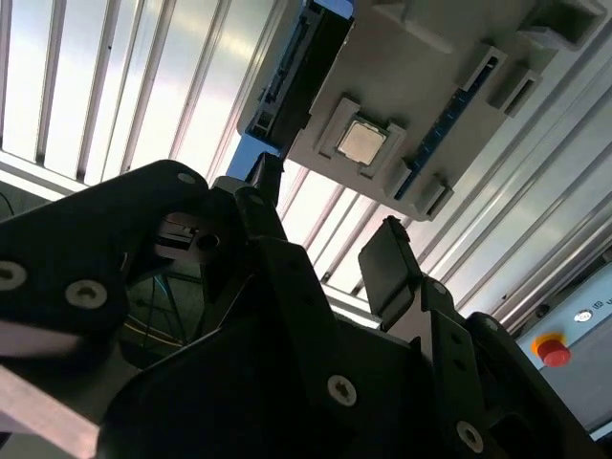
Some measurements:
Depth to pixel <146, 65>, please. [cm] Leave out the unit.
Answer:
32.5
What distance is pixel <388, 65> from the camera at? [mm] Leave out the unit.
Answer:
309
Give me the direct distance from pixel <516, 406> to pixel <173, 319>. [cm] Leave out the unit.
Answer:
163.4
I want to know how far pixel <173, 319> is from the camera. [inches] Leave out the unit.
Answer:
62.1
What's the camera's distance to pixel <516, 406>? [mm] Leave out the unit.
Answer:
97
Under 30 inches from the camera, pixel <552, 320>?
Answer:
Yep.
